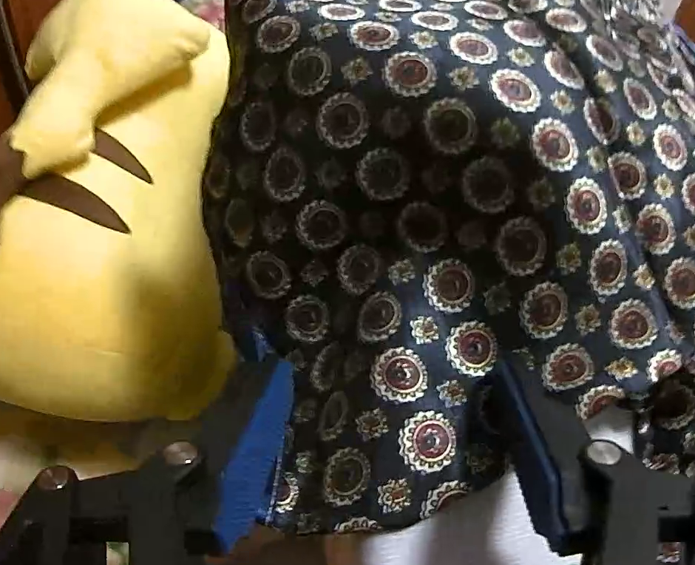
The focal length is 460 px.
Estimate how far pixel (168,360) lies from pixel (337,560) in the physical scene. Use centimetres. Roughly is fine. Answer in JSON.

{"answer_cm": 21}

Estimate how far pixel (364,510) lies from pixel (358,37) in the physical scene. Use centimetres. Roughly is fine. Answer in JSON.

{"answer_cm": 13}

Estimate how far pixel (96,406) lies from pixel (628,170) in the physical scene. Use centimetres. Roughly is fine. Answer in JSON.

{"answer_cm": 30}

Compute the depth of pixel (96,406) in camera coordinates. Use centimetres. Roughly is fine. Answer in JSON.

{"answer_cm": 25}

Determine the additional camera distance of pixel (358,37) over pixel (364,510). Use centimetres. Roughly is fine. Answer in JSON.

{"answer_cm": 2}

